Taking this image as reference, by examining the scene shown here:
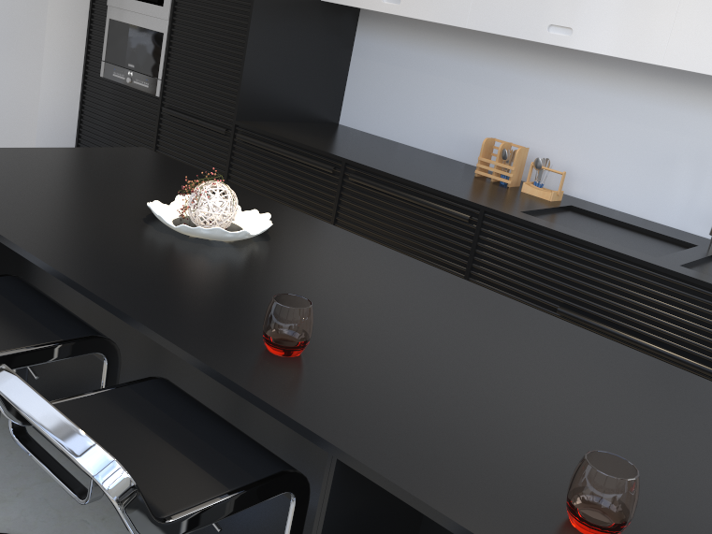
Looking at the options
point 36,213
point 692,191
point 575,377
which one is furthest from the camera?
point 692,191

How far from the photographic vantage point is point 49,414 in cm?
125

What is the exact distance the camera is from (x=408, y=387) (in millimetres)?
1578

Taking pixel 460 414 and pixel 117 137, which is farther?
pixel 117 137

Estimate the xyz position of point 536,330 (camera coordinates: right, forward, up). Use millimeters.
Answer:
(437, 2030, -153)

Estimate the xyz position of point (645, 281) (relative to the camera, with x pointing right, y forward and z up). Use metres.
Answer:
(1.03, 2.98, -0.05)

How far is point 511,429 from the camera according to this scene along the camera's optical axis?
150 cm

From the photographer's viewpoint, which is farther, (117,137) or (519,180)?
(117,137)

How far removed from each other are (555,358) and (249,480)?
2.64 feet

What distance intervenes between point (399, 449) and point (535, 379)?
1.63ft

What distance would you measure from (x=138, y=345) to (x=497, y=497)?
121 centimetres

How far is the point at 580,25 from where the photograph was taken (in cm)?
350

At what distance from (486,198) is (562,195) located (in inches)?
23.5

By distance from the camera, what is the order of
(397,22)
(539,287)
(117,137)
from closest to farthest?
(539,287)
(397,22)
(117,137)

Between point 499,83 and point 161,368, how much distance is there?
2.64 metres

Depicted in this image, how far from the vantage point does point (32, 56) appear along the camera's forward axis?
488 cm

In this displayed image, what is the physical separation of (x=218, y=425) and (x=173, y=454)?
5.4 inches

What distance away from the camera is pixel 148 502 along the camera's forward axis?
50.1 inches

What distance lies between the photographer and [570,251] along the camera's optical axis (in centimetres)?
315

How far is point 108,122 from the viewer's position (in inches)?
194

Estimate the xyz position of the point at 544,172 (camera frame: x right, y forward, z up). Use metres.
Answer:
(0.86, 3.81, 0.43)

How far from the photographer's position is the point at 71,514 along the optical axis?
2.37 metres

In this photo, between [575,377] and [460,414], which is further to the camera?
[575,377]
